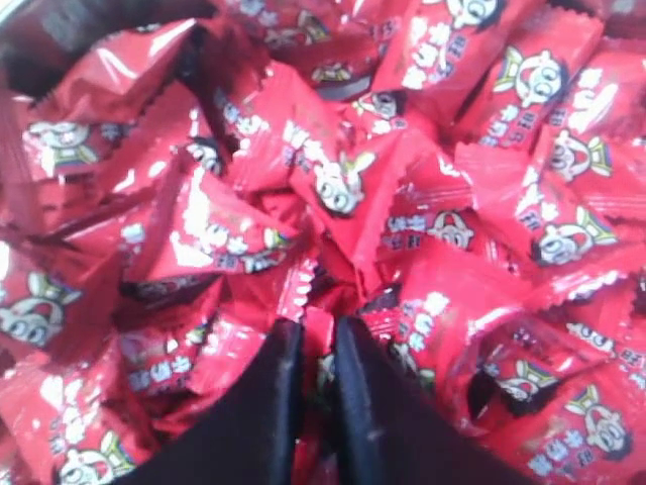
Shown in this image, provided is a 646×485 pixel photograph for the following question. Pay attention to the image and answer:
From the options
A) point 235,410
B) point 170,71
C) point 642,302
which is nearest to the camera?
point 235,410

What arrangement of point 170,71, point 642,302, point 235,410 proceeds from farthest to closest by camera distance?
point 642,302, point 170,71, point 235,410

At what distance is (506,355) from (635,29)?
80mm

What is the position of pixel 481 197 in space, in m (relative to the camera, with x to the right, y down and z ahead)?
(0.037, -0.005, 0.114)

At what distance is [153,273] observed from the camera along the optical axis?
0.358 ft

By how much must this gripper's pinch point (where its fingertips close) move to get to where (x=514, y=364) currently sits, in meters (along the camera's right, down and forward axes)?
(0.048, 0.003, 0.002)

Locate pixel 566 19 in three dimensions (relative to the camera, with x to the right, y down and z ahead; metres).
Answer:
(0.054, -0.044, 0.110)

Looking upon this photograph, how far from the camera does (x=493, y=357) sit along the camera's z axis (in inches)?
4.86

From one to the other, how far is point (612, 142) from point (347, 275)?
0.222 ft

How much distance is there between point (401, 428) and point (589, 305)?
0.075 metres

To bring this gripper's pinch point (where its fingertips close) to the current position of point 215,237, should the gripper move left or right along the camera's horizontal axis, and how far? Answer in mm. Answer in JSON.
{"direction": "left", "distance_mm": 21}

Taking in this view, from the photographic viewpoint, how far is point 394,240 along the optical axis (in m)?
0.119

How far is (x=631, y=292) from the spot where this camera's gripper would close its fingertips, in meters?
0.076

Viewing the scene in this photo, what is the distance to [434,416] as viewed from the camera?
0.077 meters

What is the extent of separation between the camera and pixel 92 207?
0.109 m

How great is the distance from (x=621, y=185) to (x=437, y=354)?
0.058 meters

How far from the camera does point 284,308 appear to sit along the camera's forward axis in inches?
4.46

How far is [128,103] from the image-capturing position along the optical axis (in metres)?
0.101

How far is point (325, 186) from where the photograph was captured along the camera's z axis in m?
0.100

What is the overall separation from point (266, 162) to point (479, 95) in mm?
50

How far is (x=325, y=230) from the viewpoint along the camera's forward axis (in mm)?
113

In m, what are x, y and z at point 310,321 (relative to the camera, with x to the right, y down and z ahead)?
(-0.002, 0.022, 0.110)

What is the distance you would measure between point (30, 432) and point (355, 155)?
0.314 ft

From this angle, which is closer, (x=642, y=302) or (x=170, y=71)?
(x=170, y=71)

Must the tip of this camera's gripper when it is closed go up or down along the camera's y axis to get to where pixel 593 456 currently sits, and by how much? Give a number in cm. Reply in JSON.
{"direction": "down", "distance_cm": 2.2}

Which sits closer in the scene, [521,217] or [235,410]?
[235,410]

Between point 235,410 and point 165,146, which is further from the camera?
point 165,146
